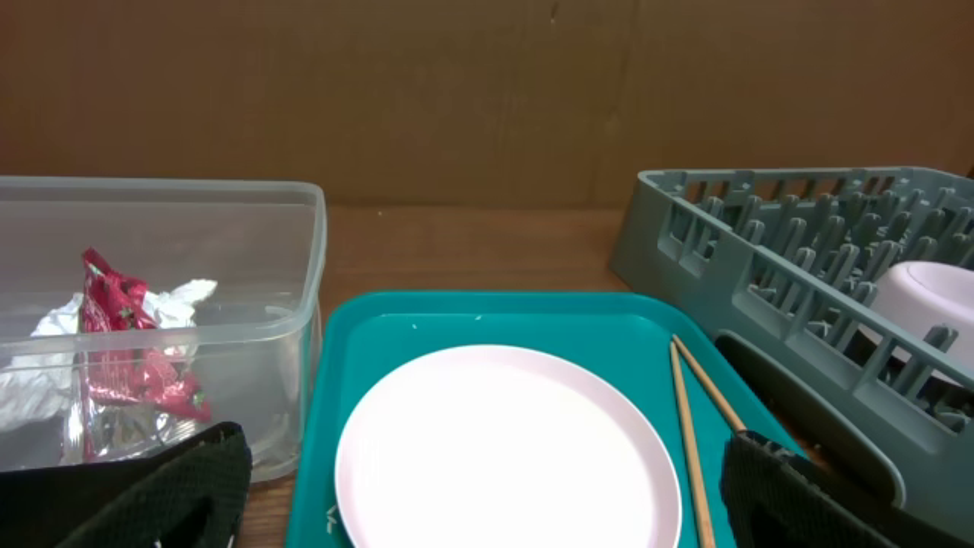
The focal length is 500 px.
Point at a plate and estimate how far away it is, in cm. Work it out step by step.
Pixel: (502, 454)
Endpoints: (338, 446), (664, 446)
Apparent span = 664 − 338 = 326 px
True span ≈ 18.7 cm
Depth = focal length × true span / apparent span = 500 × 18.7 / 326 = 28.7 cm
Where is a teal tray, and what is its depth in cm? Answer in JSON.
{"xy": [606, 329], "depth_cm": 42.2}
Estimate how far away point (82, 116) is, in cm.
49.5
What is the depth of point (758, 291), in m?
0.378
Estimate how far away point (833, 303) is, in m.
0.320
